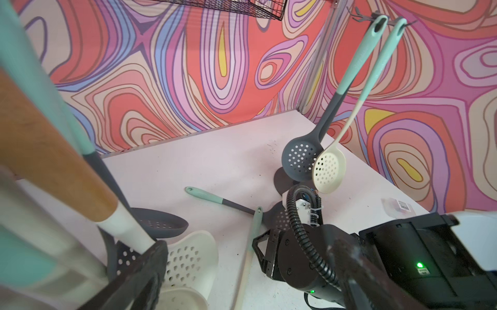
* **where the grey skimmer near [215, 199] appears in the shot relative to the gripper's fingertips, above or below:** above
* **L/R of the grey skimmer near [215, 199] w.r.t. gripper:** left
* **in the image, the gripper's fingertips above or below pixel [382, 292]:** above
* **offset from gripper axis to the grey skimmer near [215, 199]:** left: 90 mm and down: 220 mm
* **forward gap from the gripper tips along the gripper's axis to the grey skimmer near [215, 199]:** 293 mm
